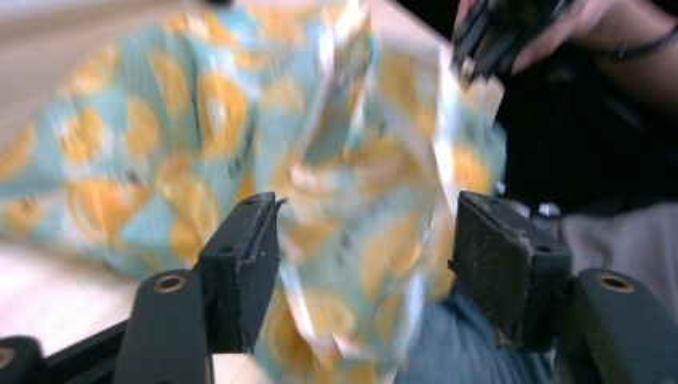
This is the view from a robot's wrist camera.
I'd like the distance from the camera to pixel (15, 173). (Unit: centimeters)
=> 18.3
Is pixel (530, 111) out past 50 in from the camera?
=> no
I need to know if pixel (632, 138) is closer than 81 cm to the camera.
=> yes
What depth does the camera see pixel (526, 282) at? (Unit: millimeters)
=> 70
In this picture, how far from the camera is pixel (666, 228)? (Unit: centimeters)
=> 33.0
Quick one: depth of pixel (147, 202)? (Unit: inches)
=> 7.7
